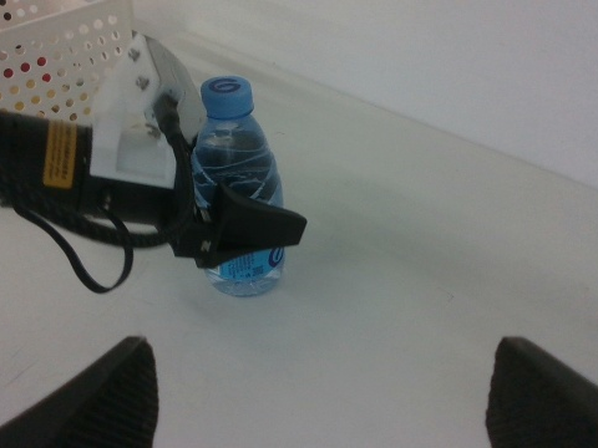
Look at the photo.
Input: The bottle at [239, 162] vs the point at [180, 322]: is the first one farther from the camera? Reply YES or NO.
Output: NO
Input: Quick one: the point at [160, 355] or the point at [145, 416], which is farther out from the camera?
Output: point at [160, 355]
Input: Need the closer of the point at [353, 263] and the point at [295, 183] to the camera.
Output: point at [353, 263]
Input: Now find how far the point at [180, 322] is from the bottle at [239, 162]. [cm] Leave out the unit.
Output: 14.2
